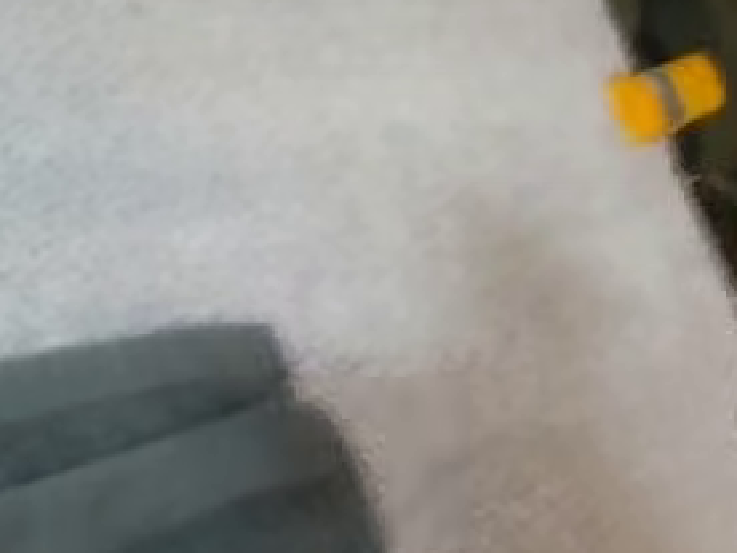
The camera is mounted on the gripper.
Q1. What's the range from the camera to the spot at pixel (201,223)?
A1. 314 millimeters

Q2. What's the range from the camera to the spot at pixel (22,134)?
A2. 284 millimeters

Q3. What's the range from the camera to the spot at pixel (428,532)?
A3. 337 millimeters

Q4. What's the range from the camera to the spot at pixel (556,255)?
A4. 424 millimeters

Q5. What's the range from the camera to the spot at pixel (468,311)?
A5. 379 millimeters

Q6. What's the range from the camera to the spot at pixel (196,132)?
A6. 322 millimeters

